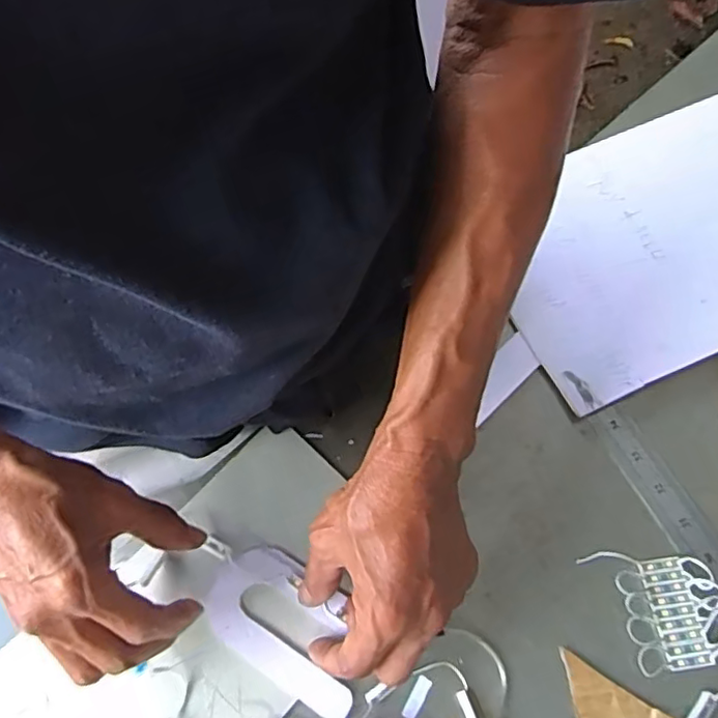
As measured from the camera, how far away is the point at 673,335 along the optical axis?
45.7 cm

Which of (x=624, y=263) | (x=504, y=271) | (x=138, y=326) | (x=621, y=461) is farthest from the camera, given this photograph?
(x=624, y=263)

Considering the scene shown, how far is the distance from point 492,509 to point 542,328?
138mm

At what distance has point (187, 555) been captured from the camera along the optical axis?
41.1cm

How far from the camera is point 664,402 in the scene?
0.443 metres

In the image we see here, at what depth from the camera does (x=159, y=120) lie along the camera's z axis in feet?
0.690

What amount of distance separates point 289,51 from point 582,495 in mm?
330

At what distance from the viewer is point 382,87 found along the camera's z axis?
27.0cm

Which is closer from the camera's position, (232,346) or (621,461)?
(232,346)

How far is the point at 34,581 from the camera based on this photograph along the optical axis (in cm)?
29.9

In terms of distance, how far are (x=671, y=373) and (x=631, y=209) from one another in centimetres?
14.3

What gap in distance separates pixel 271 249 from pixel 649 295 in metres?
0.335

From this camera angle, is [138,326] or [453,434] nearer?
[138,326]

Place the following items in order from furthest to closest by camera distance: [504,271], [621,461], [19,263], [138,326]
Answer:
[621,461], [504,271], [138,326], [19,263]

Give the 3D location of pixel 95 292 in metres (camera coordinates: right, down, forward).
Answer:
(-0.105, -0.026, 0.249)

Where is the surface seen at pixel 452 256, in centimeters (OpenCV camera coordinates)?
(4.7, -5.2, 31.8)

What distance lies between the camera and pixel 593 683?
0.376 metres

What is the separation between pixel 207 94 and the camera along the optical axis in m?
0.217

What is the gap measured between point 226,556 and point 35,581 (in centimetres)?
12.0

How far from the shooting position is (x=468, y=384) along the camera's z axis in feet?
1.083

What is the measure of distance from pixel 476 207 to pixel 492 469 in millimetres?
200

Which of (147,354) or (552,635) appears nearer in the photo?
(147,354)

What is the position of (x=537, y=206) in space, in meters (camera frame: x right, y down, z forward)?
(0.091, -0.077, 0.320)
